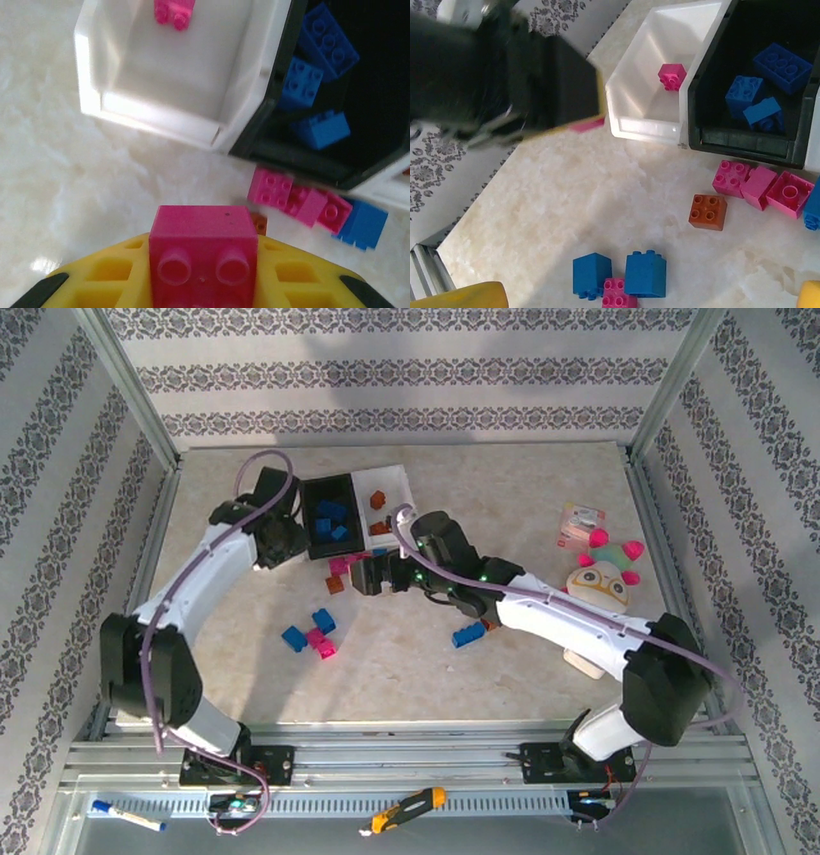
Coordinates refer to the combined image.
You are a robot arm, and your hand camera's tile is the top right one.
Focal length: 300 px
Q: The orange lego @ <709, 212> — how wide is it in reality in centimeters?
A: 3 cm.
